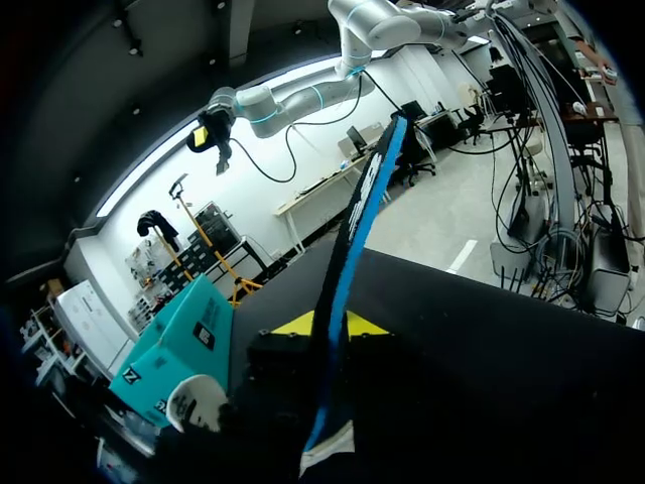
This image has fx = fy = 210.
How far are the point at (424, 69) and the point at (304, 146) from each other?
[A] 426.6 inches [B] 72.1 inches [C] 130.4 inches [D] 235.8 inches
C
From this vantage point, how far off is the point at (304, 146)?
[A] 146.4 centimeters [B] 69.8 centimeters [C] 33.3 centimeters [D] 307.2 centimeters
D
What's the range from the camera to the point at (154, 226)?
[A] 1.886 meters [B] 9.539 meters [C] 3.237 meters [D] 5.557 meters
A
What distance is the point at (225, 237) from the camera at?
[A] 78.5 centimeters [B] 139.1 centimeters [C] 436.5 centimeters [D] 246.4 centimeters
D
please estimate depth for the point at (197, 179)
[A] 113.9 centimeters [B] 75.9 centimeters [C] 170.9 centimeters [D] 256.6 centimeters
D
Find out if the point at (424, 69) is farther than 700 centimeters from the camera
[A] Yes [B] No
B
